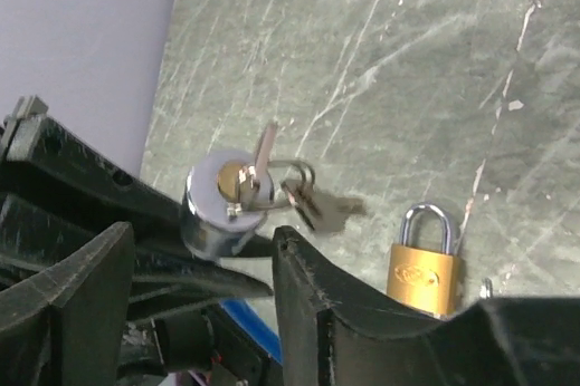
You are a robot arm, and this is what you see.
distance from fingertips to the brass padlock at x=422, y=280 (meters)? Roughly is fine.
Answer:
About 0.23 m
